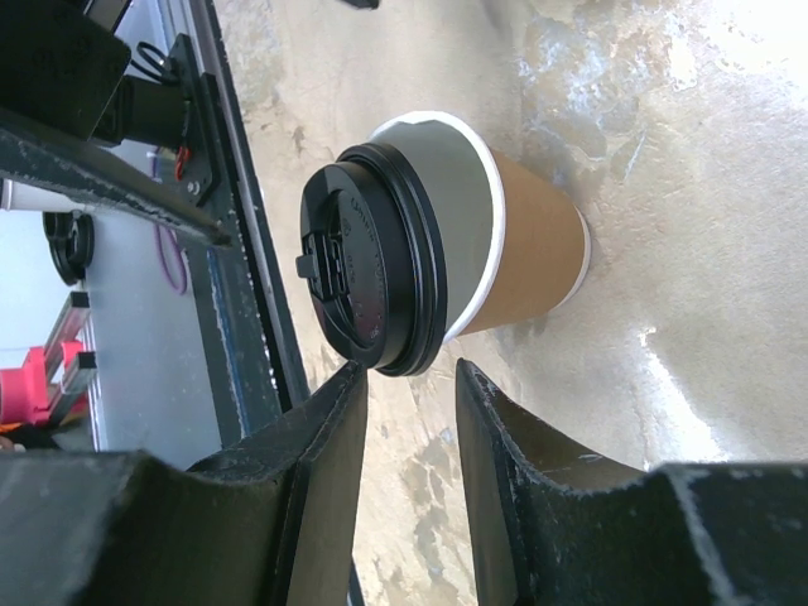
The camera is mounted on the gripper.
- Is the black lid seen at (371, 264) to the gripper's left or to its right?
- left
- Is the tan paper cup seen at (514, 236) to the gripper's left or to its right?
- right
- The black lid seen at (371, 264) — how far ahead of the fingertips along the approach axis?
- 1.5in
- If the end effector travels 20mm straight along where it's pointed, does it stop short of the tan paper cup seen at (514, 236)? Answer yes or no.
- yes
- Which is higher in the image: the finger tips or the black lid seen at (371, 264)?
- the black lid seen at (371, 264)
